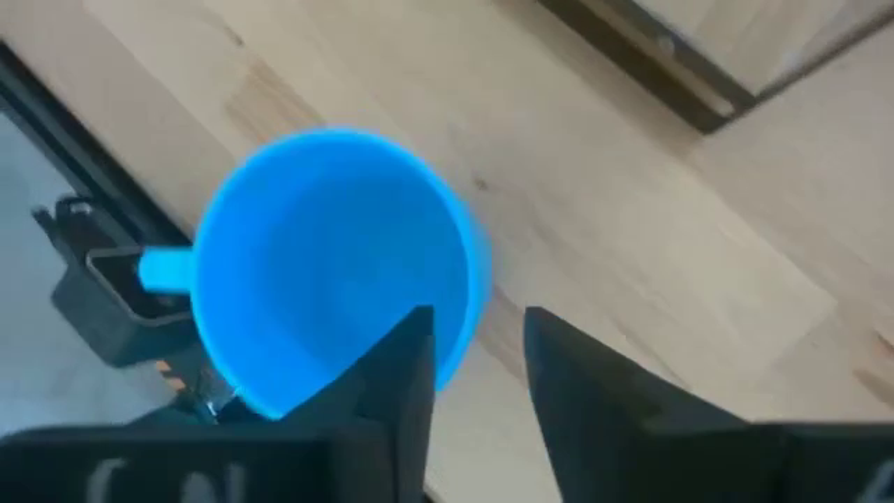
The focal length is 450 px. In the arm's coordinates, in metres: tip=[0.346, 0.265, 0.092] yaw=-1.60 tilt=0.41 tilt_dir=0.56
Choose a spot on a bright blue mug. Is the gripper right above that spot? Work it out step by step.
Bright blue mug: pixel (340, 238)
Spot straight below the gripper: (518, 286)
Offset right in the picture ≈ -0.067 m
Offset up in the picture ≈ 0.021 m
Picture right, in the arm's axes = (cos(yaw), sin(yaw)) = (cos(-1.60), sin(-1.60)) = (-0.029, -1.000)
Picture up, in the arm's axes = (-sin(yaw), cos(yaw)) = (1.000, -0.029)
Move = offset right × picture right + offset up × picture up = -0.067 × (-0.029, -1.000) + 0.021 × (1.000, -0.029) = (0.023, 0.066) m
Goal = tip + move = (0.346, 0.265) + (0.023, 0.066) = (0.369, 0.331) m
Distance to move = √(0.023² + 0.066²) = 0.070 m
Lined up (within 0.02 m)? 0.070 ≥ 0.02, so no
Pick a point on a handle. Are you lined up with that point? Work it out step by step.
Handle: pixel (165, 263)
Spot straight below the gripper: (518, 286)
Offset right in the picture ≈ -0.112 m
Offset up in the picture ≈ 0.013 m
Picture right, in the arm's axes = (cos(yaw), sin(yaw)) = (cos(-1.60), sin(-1.60)) = (-0.029, -1.000)
Picture up, in the arm's axes = (-sin(yaw), cos(yaw)) = (1.000, -0.029)
Move = offset right × picture right + offset up × picture up = -0.112 × (-0.029, -1.000) + 0.013 × (1.000, -0.029) = (0.016, 0.112) m
Goal = tip + move = (0.346, 0.265) + (0.016, 0.112) = (0.362, 0.377) m
Distance to move = √(0.016² + 0.112²) = 0.113 m
Lined up (within 0.02 m)? 0.113 ≥ 0.02, so no
